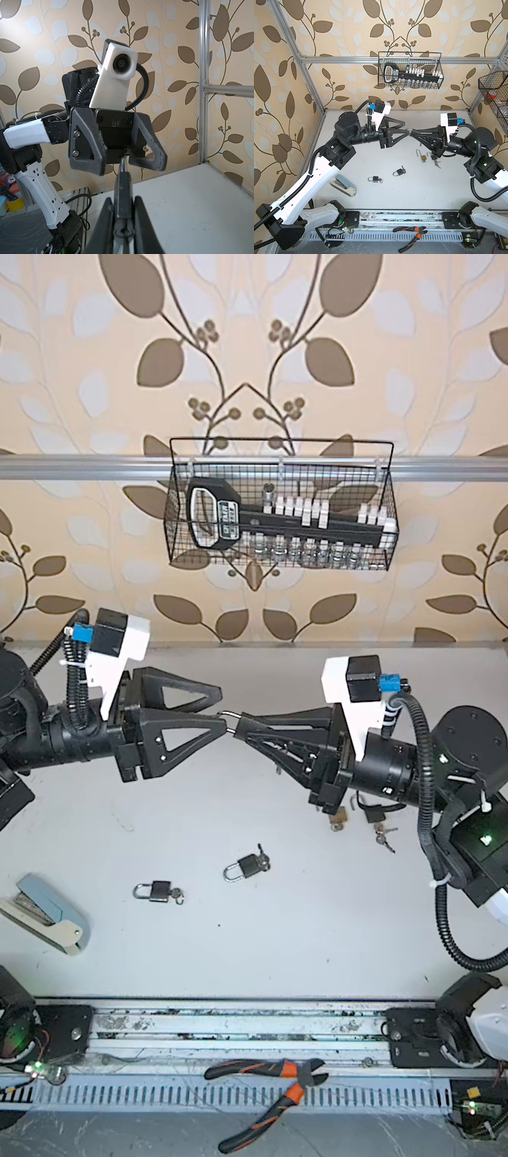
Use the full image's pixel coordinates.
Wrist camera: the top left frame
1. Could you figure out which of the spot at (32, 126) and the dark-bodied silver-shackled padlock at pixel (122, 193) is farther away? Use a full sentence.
Comparing how far the spot at (32, 126) and the dark-bodied silver-shackled padlock at pixel (122, 193) are from the camera, the farther is the spot at (32, 126).
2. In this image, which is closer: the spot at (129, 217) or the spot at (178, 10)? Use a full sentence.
Comparing the spot at (129, 217) and the spot at (178, 10), the smaller distance from the camera belongs to the spot at (129, 217).
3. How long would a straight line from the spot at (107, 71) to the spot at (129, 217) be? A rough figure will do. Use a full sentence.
The Euclidean distance from the spot at (107, 71) to the spot at (129, 217) measures 143 millimeters.
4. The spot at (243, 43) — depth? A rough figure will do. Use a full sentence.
In this image, the depth of the spot at (243, 43) is roughly 573 millimeters.
